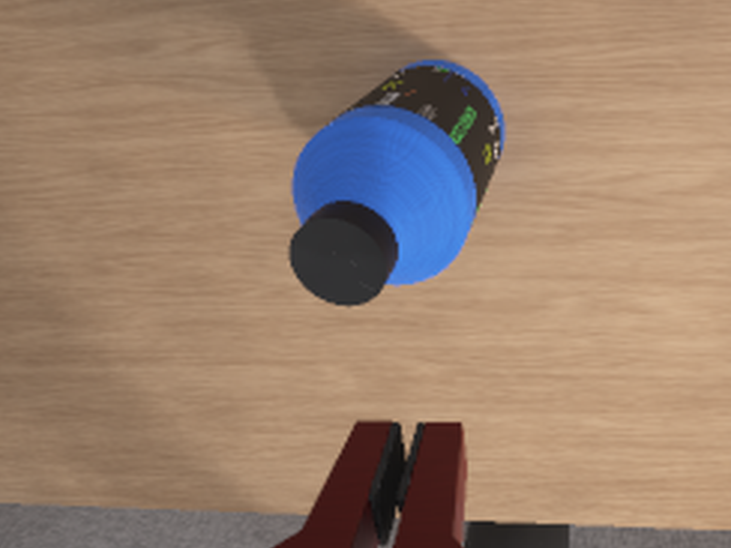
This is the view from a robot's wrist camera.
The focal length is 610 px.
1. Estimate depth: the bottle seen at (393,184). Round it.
20cm
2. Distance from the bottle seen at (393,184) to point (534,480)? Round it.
29cm
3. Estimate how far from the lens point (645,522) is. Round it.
39cm
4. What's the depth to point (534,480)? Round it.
40cm
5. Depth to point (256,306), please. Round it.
40cm
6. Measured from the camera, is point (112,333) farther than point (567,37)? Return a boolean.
True
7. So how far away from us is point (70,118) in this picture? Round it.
37cm
